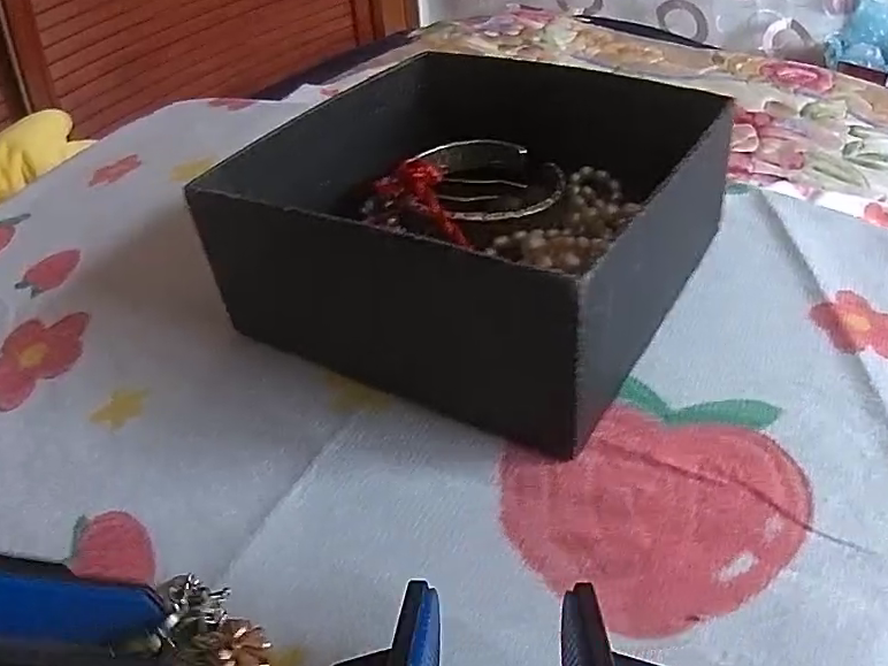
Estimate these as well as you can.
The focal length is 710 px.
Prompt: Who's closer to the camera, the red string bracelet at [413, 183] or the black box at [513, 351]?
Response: The black box is closer.

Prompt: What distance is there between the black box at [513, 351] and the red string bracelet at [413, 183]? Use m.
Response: Roughly 0.080 metres in a straight line.

